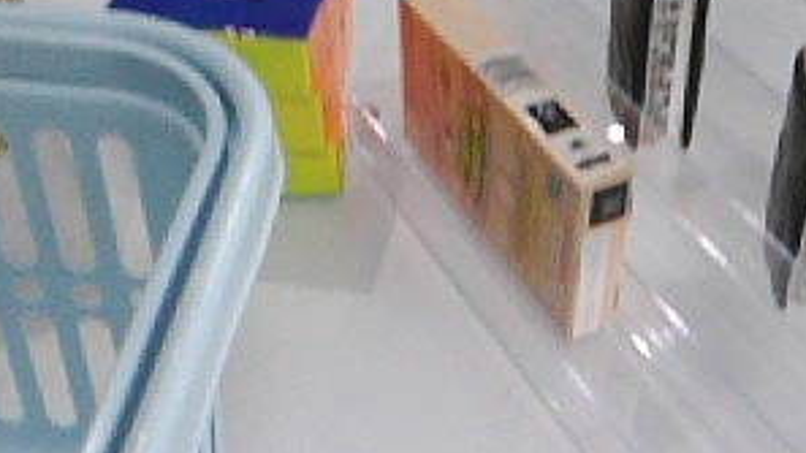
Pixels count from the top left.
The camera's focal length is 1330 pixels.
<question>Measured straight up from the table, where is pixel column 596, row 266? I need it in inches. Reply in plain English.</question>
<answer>Pixel column 596, row 266 is 2 inches above the table.</answer>
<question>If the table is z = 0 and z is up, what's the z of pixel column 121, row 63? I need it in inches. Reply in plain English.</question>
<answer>Pixel column 121, row 63 is 7 inches above the table.</answer>
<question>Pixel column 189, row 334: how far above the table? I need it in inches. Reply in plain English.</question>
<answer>Measured up from the table, pixel column 189, row 334 is at 7 inches.</answer>
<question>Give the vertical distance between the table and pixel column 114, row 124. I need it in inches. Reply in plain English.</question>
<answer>Measured up from the table, pixel column 114, row 124 is at 6 inches.</answer>
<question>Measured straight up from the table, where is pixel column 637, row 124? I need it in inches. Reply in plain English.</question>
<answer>Measured up from the table, pixel column 637, row 124 is at 3 inches.</answer>
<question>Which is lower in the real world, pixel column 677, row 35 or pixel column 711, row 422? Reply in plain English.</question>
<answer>Of pixel column 677, row 35 and pixel column 711, row 422, pixel column 711, row 422 is lower.</answer>
